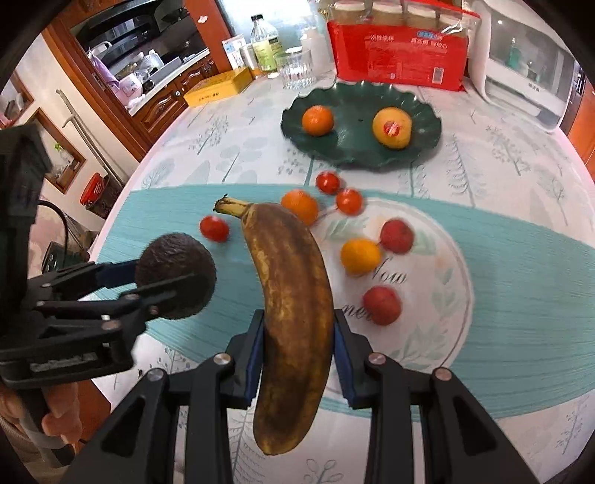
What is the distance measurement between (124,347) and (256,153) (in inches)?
12.55

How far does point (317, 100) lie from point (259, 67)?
316 millimetres

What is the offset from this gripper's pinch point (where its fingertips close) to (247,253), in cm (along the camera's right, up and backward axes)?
(-5.7, 4.0, -11.8)

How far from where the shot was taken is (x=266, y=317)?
106mm

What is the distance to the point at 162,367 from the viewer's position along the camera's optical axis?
0.693ft

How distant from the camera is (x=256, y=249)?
0.116 metres

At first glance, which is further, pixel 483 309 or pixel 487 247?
pixel 487 247

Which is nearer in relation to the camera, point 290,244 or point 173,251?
point 290,244

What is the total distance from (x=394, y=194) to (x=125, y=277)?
0.278 m

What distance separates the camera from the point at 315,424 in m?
0.160

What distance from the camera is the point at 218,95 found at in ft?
1.536

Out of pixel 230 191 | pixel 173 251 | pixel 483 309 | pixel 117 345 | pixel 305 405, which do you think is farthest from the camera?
pixel 230 191

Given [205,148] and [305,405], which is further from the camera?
[205,148]

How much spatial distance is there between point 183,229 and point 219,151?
159mm

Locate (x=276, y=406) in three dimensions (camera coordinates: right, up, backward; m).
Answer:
(-0.010, -0.071, -0.090)

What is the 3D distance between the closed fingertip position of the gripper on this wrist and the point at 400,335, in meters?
0.106

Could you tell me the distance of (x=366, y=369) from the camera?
0.074m

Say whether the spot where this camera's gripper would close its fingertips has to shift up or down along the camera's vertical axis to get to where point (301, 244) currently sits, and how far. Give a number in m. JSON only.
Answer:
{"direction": "up", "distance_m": 0.042}

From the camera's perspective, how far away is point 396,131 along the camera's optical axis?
225 mm

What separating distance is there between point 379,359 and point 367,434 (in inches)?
5.42

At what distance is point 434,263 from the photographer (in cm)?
19.5

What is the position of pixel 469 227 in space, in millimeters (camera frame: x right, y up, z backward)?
(191, 32, -199)

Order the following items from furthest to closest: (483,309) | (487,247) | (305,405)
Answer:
(487,247), (483,309), (305,405)

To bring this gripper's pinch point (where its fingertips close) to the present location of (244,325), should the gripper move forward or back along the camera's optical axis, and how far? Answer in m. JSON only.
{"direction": "forward", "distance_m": 0.084}

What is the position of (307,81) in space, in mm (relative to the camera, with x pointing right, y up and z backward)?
(20, 379, -386)

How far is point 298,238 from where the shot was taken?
11.3cm

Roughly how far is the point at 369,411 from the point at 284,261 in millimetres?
155
